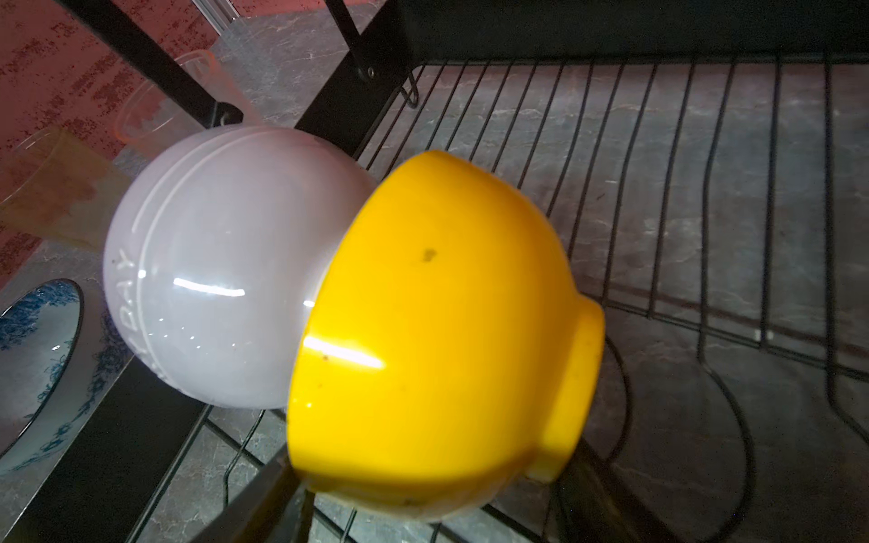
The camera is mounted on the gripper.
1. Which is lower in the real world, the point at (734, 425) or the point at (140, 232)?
The point at (734, 425)
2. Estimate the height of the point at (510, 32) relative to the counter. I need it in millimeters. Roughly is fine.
About 39 mm
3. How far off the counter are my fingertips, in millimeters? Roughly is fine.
About 68 mm
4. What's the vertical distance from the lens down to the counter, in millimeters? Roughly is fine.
About 168 mm
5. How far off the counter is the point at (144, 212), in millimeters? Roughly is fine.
About 125 mm
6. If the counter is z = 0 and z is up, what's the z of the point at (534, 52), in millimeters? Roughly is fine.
About 25 mm
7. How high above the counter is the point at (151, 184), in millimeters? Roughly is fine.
About 126 mm
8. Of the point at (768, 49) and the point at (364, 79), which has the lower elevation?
The point at (768, 49)
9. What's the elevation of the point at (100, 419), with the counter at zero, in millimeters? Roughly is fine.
About 79 mm
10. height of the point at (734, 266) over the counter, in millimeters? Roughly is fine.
About 0 mm
